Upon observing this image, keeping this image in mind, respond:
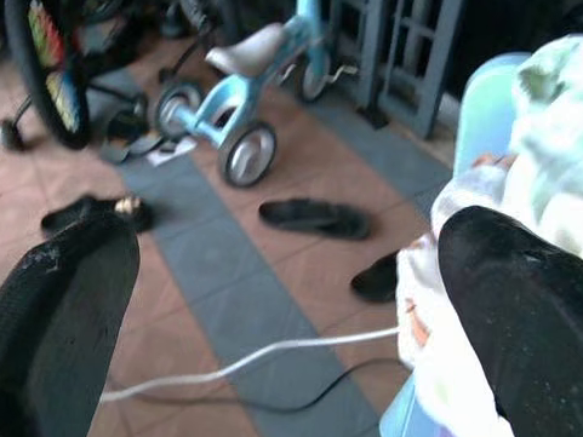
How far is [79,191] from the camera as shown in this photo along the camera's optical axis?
1210mm

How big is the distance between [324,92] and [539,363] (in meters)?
1.430

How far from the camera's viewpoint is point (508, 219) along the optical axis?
0.094m

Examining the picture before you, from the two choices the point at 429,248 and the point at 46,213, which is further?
the point at 46,213

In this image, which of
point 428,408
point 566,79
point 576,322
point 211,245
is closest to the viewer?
point 576,322

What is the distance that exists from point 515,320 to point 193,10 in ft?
4.757

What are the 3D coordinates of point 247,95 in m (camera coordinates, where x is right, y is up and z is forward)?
(-0.104, 0.291, 1.146)

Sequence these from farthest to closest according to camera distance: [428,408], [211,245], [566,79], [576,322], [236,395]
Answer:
[211,245] > [236,395] > [566,79] > [428,408] > [576,322]

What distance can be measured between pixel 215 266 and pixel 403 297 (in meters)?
0.809

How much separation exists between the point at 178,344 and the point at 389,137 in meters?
0.767

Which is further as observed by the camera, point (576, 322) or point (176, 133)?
point (176, 133)

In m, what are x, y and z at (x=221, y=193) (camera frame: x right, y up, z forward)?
(-0.174, 0.062, 1.196)

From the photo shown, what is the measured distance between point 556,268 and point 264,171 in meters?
1.122

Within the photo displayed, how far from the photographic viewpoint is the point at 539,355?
72 millimetres

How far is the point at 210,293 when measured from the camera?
101.0 centimetres

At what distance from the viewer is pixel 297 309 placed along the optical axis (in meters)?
0.983

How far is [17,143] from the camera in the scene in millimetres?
1295

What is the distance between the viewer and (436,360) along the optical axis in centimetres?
23.9

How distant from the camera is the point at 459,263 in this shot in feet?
0.315

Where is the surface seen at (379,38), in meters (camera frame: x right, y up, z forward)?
(0.213, 0.437, 1.191)

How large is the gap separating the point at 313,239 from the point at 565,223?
2.866 feet

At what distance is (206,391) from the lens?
0.879 metres
